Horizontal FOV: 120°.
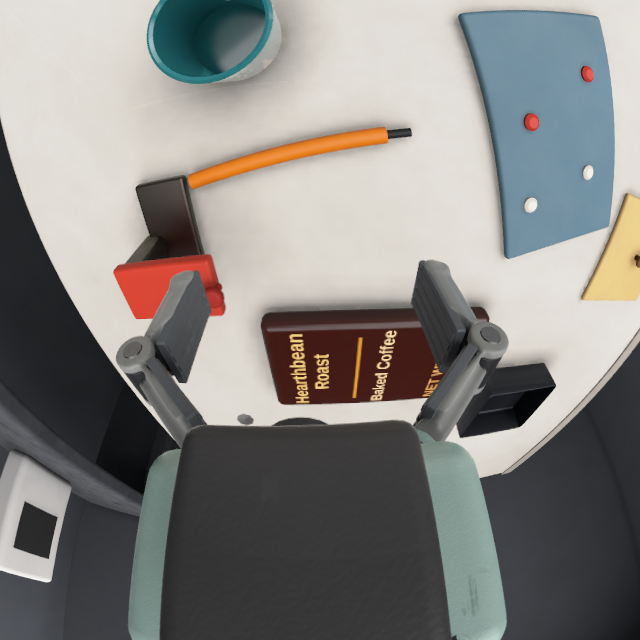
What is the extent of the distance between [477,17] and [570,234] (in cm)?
23.8

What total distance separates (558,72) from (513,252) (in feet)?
0.618

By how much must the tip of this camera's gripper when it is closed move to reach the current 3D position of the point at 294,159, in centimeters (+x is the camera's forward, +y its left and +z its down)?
(7.6, 1.5, -10.7)

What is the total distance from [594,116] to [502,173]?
12.9cm

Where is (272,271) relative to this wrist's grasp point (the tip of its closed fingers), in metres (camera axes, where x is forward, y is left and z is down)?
(0.159, 0.042, -0.032)

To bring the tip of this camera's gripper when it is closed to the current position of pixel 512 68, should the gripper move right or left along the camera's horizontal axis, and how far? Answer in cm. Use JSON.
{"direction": "right", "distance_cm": 15.5}

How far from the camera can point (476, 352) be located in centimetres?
9.1

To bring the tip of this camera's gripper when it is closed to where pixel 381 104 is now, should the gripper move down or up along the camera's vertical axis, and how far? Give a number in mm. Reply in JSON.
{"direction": "up", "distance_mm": 148}

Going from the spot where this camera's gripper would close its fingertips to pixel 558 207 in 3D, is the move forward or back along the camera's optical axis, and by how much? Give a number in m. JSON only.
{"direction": "forward", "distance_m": 0.091}

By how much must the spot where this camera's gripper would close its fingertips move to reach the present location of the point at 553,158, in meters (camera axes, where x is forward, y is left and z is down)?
(0.058, -0.218, -0.131)

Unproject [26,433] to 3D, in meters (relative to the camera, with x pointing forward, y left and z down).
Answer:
(0.315, 0.489, 0.189)

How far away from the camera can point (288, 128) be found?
202 mm

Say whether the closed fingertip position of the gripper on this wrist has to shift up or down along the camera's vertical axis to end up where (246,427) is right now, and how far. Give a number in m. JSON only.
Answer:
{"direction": "down", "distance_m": 0.030}

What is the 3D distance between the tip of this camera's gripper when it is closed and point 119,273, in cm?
15.3

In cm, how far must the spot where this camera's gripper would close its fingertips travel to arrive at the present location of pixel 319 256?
15.5

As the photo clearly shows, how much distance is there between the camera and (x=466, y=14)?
12.2 centimetres

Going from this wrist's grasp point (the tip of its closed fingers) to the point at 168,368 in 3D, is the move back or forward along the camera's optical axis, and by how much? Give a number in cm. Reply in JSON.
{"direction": "back", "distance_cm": 2.6}

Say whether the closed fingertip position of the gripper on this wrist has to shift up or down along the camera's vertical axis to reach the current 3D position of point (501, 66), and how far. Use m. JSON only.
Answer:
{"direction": "up", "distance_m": 0.179}

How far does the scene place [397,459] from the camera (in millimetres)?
33

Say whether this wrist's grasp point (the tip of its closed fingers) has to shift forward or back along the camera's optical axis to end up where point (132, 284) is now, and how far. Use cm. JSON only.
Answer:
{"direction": "forward", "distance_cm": 6.1}
